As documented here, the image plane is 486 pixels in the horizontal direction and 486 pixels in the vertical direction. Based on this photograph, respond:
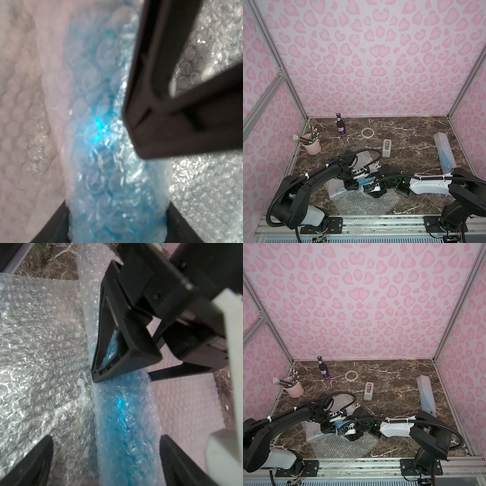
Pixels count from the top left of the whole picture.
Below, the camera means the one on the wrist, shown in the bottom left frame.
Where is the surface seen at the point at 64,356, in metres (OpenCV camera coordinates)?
(-0.068, -0.008, 0.154)

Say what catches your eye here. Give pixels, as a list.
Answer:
- bright blue wine bottle (125, 421)

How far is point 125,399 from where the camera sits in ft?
0.408

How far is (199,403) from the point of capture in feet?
0.843

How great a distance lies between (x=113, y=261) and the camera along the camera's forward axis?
0.089 metres

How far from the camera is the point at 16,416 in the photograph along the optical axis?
0.114 metres

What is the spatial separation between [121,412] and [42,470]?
0.222 ft

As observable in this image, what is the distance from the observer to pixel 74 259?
0.690 feet

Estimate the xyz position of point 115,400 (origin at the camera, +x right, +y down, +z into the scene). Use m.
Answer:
(-0.006, 0.031, 0.124)

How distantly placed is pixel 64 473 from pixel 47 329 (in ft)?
0.465

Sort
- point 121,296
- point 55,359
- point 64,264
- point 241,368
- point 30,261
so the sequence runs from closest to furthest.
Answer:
1. point 241,368
2. point 121,296
3. point 55,359
4. point 30,261
5. point 64,264

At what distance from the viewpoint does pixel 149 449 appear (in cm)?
12.0

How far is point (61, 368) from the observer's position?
0.485ft

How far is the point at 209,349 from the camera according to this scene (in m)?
0.082

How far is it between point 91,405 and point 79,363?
0.160 feet

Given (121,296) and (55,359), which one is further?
(55,359)

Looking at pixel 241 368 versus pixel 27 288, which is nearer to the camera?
pixel 241 368

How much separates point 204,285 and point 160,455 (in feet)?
0.318
